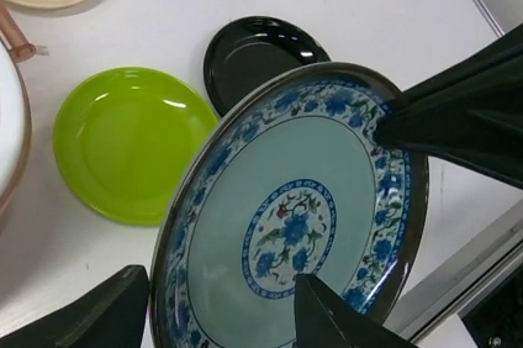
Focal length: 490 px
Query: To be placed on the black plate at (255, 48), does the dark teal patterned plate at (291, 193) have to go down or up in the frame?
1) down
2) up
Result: 2) up
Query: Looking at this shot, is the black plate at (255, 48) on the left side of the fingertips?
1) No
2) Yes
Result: 1) No
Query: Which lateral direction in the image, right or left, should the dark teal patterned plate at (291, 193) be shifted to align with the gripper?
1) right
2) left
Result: 2) left
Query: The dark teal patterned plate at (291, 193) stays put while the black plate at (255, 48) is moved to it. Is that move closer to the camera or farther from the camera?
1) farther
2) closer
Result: 2) closer
